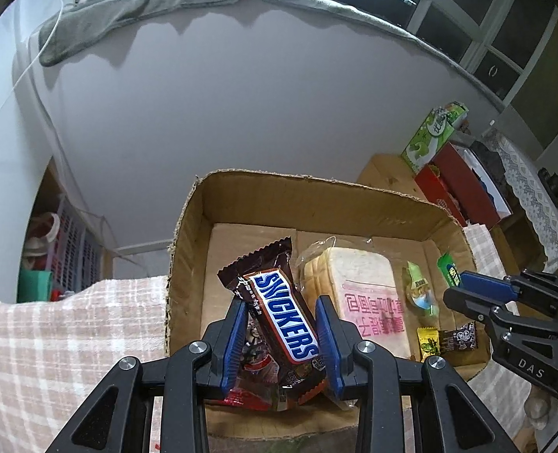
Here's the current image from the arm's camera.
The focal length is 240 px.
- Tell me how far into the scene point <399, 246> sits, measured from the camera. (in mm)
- 239 millimetres
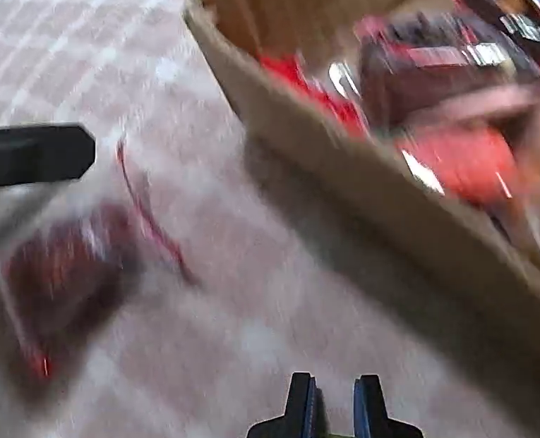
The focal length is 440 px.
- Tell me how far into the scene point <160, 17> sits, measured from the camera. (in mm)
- 202 millimetres
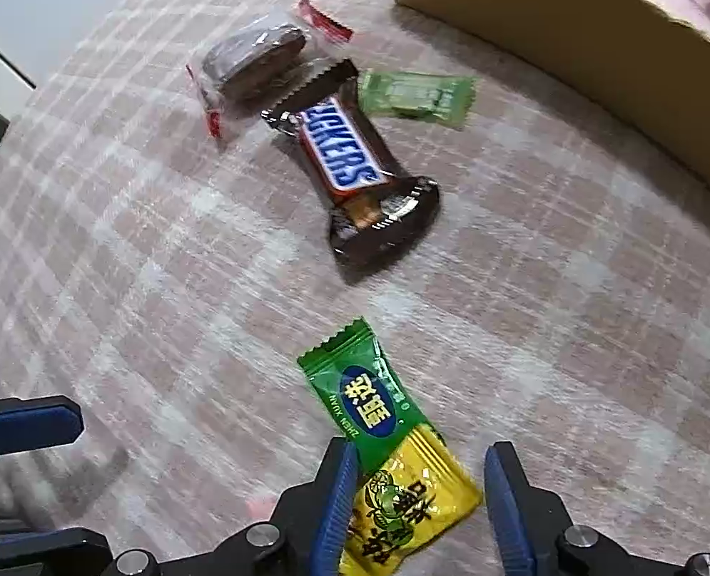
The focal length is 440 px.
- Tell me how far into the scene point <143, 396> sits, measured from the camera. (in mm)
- 153 millimetres
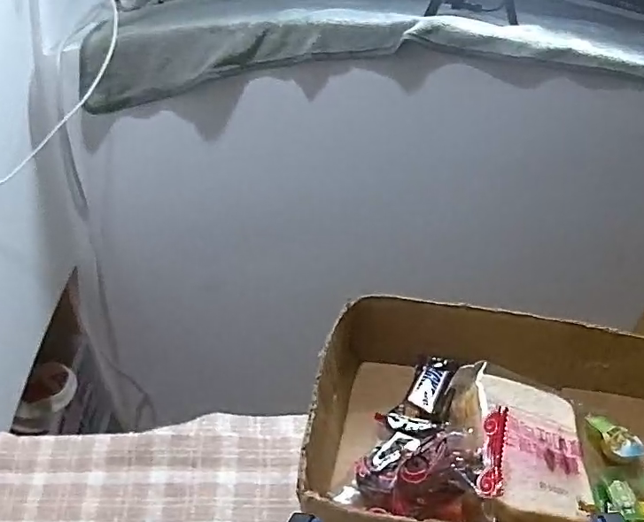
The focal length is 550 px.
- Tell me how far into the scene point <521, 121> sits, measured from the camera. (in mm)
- 677 millimetres
